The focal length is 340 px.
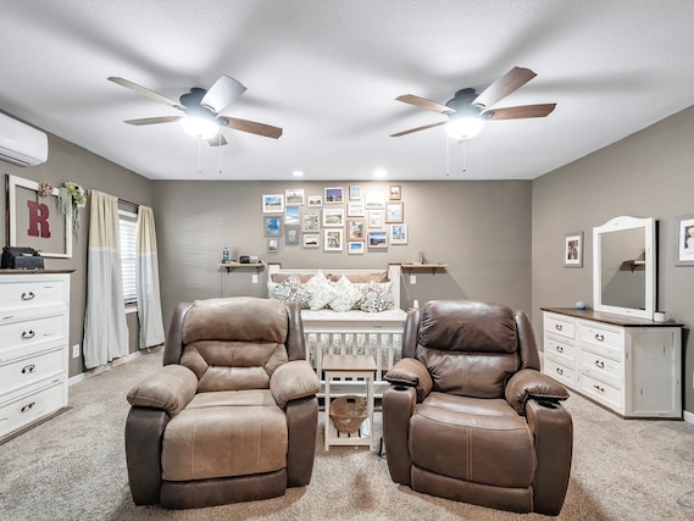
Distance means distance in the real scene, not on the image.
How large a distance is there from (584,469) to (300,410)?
1.91 metres

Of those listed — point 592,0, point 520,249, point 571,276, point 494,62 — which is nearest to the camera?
point 592,0

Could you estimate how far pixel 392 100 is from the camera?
2.72m

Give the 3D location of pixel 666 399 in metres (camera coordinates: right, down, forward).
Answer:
(2.70, 1.18, 2.99)

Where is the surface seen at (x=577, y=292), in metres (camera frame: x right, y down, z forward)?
(2.86, 0.40, 4.33)

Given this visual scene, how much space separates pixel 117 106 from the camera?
275 centimetres

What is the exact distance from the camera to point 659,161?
3.24 m

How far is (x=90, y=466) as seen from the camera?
2.13m

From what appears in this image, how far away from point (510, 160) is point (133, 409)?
4.58m

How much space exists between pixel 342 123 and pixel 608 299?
134 inches

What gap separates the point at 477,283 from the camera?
17.4 feet

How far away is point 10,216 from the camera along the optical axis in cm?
284

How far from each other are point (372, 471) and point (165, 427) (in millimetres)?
1274

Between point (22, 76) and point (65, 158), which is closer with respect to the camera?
point (22, 76)

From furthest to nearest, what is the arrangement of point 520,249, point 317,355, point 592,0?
point 520,249, point 317,355, point 592,0

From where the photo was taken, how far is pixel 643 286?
334cm

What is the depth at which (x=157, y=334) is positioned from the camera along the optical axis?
4.86m

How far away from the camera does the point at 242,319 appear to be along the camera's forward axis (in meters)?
2.36

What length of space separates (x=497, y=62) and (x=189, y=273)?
4.74m

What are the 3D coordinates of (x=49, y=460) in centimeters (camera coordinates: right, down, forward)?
(-199, 134, 217)

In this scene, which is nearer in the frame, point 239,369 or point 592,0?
point 592,0

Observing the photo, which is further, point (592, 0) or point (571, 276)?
point (571, 276)

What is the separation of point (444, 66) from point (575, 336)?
2988mm
